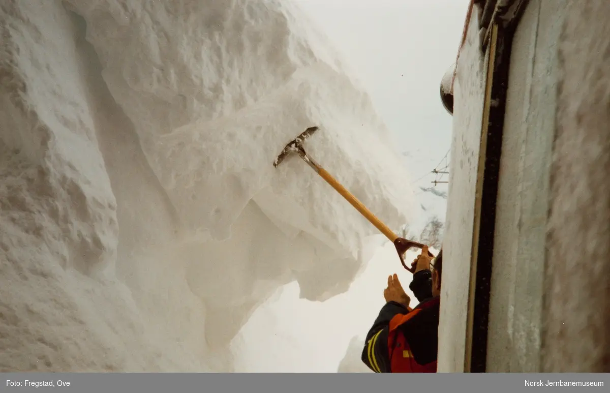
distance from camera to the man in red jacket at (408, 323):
2.85 m
